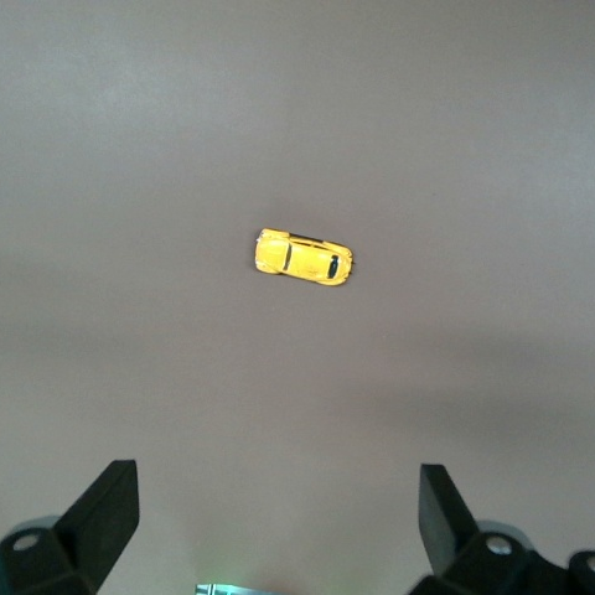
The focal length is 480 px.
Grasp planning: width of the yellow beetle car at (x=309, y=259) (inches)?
1.7 in.
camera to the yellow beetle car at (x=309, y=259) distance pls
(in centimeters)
51.0 cm.
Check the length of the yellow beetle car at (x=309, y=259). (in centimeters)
10.6 cm.
